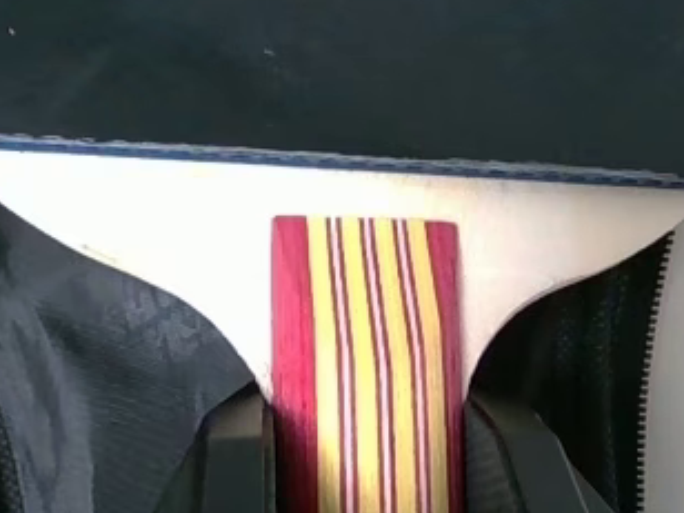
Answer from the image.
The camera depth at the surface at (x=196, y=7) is 125 mm.
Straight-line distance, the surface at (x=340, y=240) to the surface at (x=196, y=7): 38 mm.
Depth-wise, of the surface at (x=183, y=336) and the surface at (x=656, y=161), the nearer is the surface at (x=656, y=161).
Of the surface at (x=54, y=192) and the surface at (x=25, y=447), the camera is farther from the surface at (x=25, y=447).
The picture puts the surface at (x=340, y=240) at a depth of 119 mm.
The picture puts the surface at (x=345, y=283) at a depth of 117 mm.
